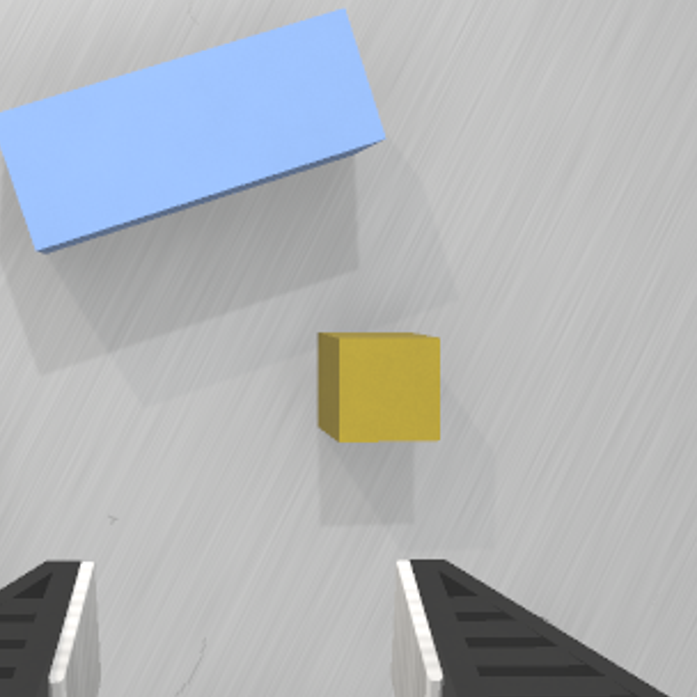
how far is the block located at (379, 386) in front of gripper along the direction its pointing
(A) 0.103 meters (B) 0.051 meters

(A) 0.103 meters

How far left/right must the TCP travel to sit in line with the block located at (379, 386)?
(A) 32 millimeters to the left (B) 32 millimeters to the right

(B) 32 millimeters to the right

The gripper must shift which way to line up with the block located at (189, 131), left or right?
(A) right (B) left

(B) left

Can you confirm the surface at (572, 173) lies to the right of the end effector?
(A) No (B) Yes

(B) Yes

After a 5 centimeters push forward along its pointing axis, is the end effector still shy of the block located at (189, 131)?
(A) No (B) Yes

(B) Yes

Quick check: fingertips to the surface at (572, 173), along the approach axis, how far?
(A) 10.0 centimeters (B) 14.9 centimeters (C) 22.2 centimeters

(B) 14.9 centimeters

